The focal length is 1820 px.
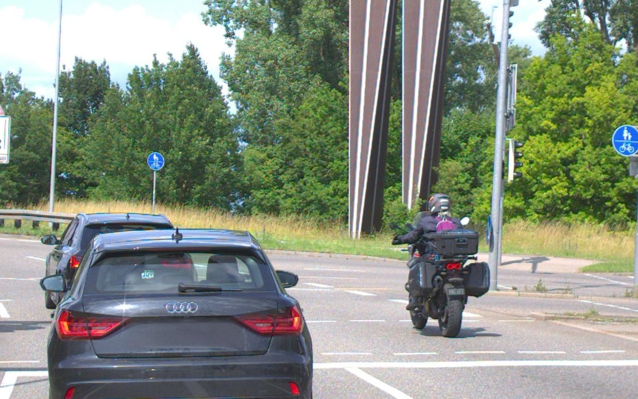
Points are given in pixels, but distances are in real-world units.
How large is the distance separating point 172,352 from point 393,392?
4.51 metres

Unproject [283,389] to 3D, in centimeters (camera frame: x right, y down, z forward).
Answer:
(-22, 115, 1112)

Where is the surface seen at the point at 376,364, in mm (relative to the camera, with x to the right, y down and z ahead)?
(559, 1603, 17898)

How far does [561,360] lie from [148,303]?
27.3ft

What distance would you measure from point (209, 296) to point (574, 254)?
44723mm

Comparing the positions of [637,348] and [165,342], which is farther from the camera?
[637,348]

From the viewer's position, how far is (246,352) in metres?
11.1

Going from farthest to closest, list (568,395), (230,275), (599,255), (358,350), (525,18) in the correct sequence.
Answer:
(599,255) > (525,18) > (358,350) > (568,395) > (230,275)

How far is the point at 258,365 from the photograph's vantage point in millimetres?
11132

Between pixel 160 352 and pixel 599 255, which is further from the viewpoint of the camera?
pixel 599 255

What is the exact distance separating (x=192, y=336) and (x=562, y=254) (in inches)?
1737

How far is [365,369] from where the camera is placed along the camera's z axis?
56.8 feet

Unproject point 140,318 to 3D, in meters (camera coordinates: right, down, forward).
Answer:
(-1.09, 0.72, 11.12)

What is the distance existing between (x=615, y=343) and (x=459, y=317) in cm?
190

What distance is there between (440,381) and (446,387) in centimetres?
44

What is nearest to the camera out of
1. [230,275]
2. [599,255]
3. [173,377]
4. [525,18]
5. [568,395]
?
[173,377]

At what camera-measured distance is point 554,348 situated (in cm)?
2009

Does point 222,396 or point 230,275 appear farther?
point 230,275

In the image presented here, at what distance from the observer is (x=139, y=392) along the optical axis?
36.5ft

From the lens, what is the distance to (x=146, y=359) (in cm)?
1107

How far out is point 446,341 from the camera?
69.2 feet

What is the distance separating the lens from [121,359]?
11110 mm

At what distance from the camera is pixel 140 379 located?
36.2ft
